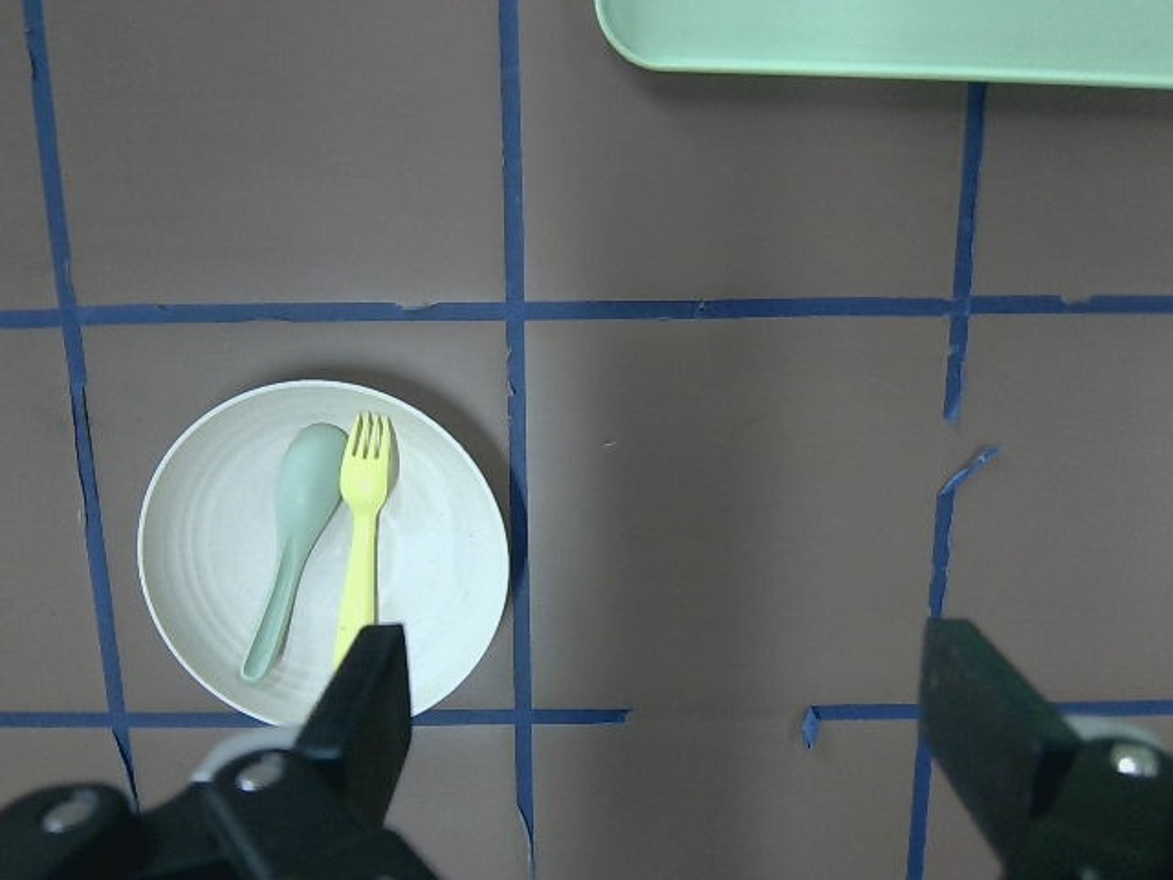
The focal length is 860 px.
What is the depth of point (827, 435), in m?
0.47
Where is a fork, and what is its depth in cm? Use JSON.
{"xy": [369, 472], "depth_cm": 46.1}
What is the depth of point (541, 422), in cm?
47.5
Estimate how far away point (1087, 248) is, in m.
0.46
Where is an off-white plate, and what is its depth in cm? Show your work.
Position in the image: (206, 521)
Endpoints: (140, 567), (502, 533)
Span in the image = √((502 − 140)² + (567 − 533)²) = 364 px
Real span ≈ 19.6 cm
Depth = focal length × real span / span in the image = 860 × 19.6 / 364 = 46.3 cm
